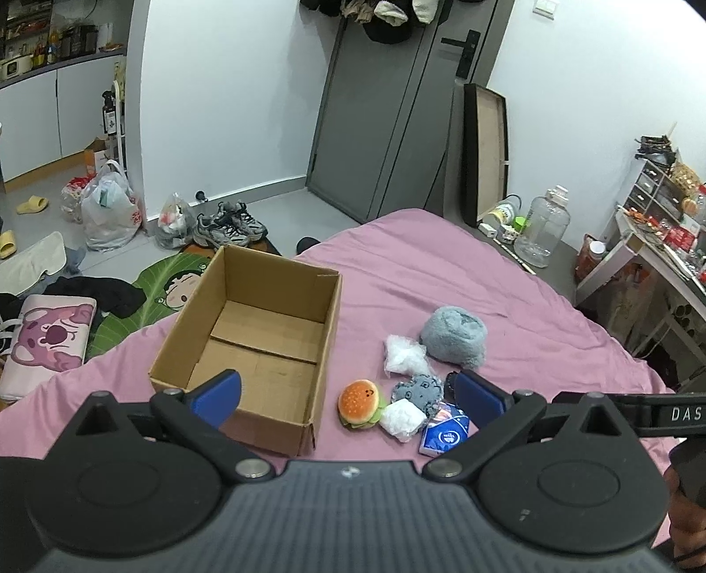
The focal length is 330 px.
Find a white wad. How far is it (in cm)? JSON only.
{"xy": [402, 419], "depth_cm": 33.6}
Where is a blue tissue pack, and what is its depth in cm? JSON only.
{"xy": [444, 434], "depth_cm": 33.4}
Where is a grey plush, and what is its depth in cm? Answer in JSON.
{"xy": [419, 390], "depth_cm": 37.5}
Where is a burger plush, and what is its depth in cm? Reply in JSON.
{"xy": [358, 402], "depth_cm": 34.3}
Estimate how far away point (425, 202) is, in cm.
132.5
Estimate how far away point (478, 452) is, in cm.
6.4
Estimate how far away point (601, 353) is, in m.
0.496
